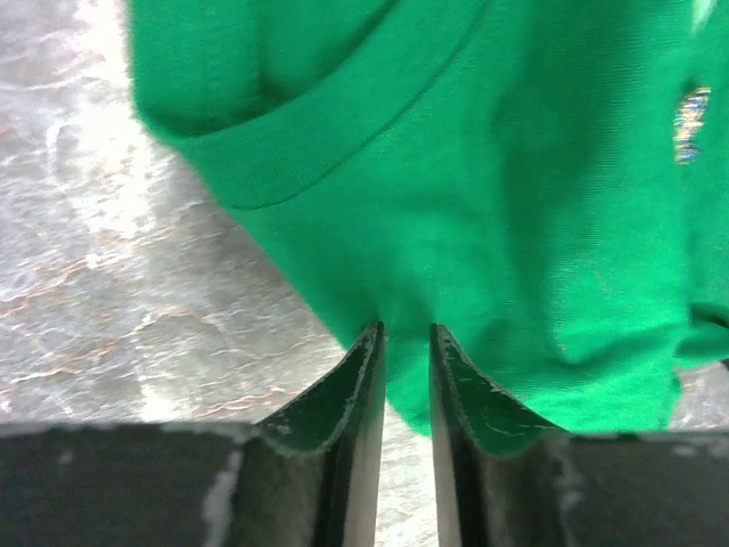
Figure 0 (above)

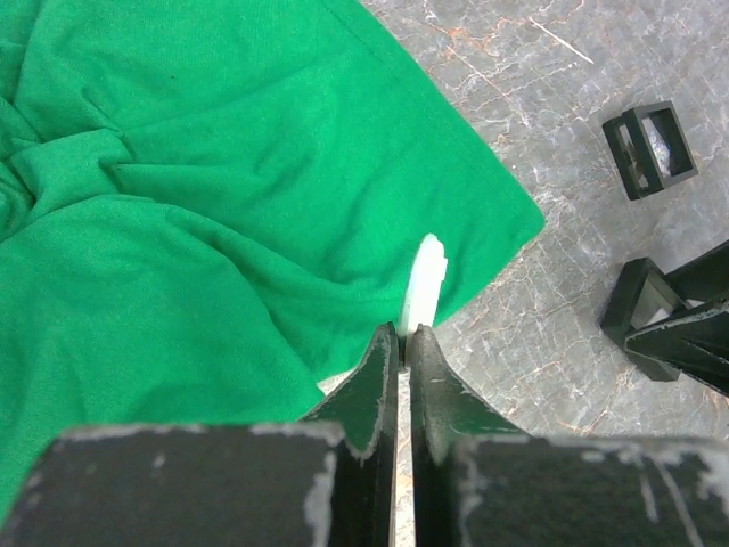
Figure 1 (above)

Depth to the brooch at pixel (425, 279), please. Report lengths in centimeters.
13.3
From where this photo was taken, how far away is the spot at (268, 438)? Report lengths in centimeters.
3.4
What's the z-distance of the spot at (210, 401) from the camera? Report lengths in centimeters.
22.3
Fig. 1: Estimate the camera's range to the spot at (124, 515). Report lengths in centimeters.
3.2
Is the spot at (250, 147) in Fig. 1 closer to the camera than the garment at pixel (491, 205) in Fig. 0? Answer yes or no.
No
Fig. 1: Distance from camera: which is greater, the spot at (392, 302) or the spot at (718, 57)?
spot at (718, 57)
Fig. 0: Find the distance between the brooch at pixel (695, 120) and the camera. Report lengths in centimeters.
13.9
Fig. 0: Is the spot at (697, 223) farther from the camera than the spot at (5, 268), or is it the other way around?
spot at (697, 223)
